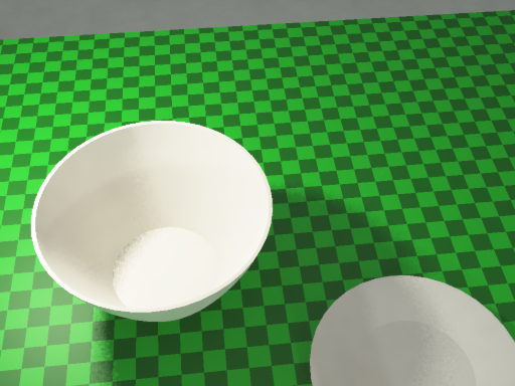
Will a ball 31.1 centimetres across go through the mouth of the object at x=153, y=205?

No

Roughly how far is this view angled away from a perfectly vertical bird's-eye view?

Around 39°

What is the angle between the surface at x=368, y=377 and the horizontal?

Around 0°

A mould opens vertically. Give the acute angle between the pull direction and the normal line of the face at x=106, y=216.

Around 64°

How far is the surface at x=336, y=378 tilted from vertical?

Around 69°

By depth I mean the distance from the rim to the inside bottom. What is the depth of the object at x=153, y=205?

Around 11.5 centimetres

